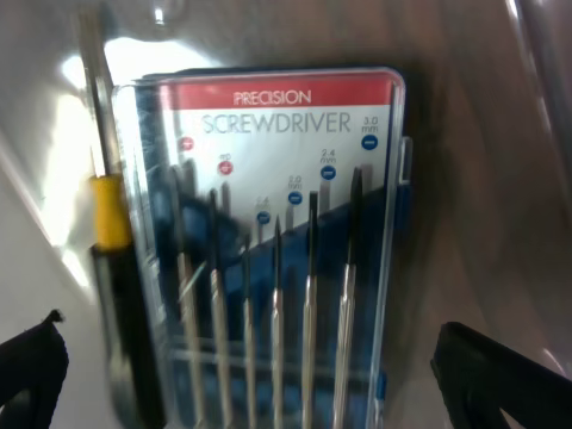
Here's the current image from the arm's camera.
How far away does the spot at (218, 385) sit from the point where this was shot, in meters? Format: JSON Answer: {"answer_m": 0.135}
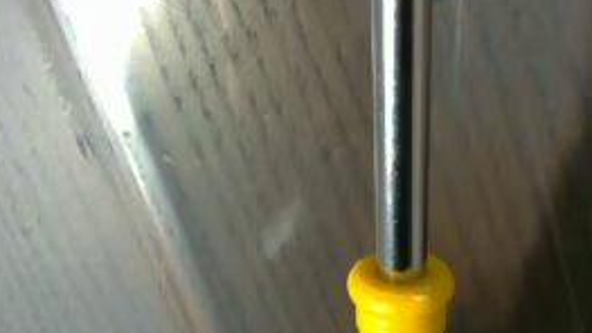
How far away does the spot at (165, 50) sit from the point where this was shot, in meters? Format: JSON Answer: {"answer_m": 0.110}
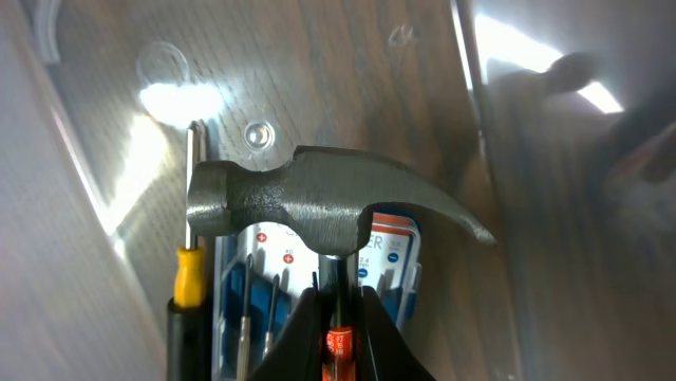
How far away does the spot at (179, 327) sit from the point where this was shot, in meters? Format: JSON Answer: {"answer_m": 0.137}
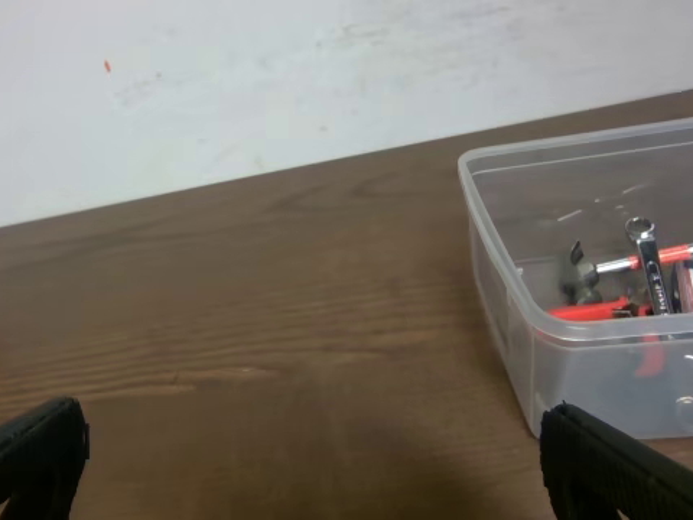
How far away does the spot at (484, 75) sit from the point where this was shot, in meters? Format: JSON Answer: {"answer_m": 0.576}
